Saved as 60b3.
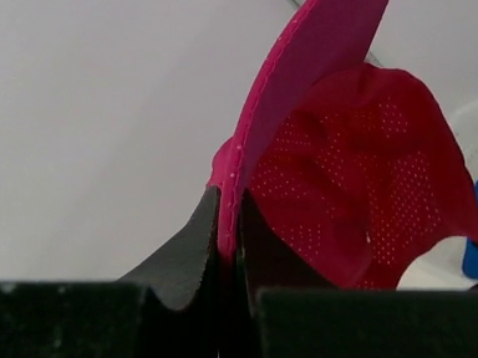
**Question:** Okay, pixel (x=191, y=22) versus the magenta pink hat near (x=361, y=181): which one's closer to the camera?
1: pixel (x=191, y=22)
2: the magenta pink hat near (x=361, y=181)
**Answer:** 2: the magenta pink hat near (x=361, y=181)

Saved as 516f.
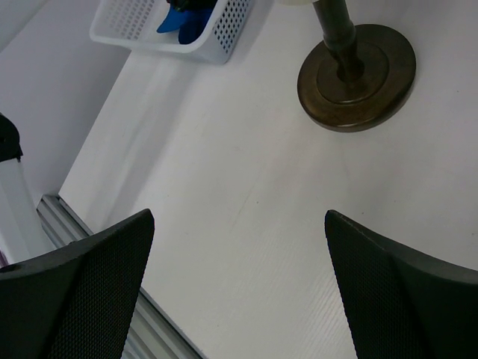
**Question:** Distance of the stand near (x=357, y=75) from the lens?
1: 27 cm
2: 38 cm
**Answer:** 2: 38 cm

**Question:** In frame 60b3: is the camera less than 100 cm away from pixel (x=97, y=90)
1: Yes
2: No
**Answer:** 1: Yes

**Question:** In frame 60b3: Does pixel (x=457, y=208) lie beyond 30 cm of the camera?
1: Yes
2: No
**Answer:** 2: No

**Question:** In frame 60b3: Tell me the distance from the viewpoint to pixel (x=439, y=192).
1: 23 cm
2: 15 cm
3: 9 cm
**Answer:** 1: 23 cm

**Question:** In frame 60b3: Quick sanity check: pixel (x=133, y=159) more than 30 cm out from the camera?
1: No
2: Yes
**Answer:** 2: Yes

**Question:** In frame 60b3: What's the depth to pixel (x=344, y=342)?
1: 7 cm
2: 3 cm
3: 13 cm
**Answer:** 2: 3 cm

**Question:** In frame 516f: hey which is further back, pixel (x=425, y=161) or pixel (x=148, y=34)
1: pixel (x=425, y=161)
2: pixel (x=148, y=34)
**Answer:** 2: pixel (x=148, y=34)

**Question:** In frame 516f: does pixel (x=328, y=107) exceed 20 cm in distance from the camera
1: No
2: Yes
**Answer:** 2: Yes

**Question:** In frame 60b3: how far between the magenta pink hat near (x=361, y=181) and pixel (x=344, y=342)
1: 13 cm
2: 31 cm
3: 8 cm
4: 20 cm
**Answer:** 4: 20 cm

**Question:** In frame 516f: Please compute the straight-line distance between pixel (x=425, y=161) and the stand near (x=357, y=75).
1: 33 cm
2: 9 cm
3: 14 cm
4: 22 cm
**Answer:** 3: 14 cm

